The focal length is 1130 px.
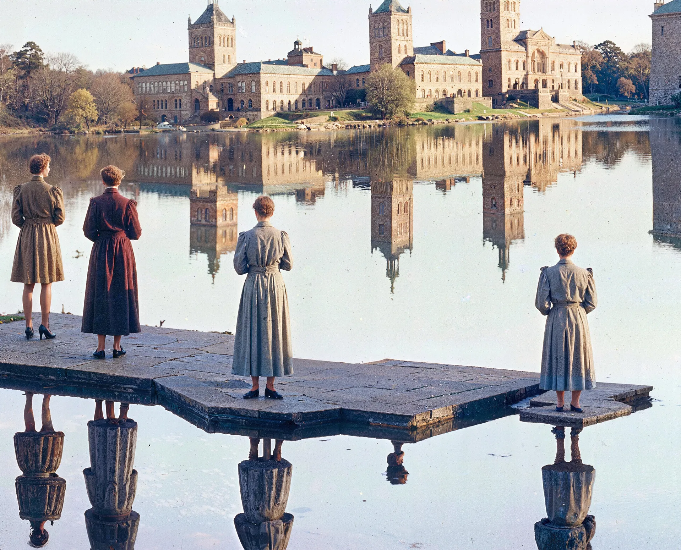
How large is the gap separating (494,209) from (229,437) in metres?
20.8

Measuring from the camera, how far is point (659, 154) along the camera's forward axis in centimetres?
4918

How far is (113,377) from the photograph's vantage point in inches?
396

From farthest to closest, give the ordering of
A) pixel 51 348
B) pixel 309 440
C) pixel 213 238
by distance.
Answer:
1. pixel 213 238
2. pixel 51 348
3. pixel 309 440

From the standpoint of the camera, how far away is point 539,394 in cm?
1003

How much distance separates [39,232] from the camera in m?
11.3

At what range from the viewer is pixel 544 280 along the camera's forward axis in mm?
9448

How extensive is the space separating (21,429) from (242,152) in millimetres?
54435

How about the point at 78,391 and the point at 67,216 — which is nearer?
the point at 78,391

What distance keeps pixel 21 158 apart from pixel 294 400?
159 feet

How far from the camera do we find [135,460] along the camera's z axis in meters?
8.13

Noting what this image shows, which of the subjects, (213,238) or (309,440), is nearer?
(309,440)

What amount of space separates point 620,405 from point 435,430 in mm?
1739

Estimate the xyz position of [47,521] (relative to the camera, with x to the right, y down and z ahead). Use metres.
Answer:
(-1.80, 1.52, 6.93)

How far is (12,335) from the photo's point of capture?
11.8 m

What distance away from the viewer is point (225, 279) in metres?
17.7

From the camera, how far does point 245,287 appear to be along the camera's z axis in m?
9.10

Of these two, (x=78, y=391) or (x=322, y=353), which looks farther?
(x=322, y=353)

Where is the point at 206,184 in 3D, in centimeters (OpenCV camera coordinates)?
(-449, -303, 3778)

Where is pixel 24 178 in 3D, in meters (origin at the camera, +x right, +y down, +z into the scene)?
(-11.03, -3.35, 38.70)

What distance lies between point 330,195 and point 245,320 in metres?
24.0

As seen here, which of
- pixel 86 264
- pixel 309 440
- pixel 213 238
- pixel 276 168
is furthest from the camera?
pixel 276 168

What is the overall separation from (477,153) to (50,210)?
4684 cm
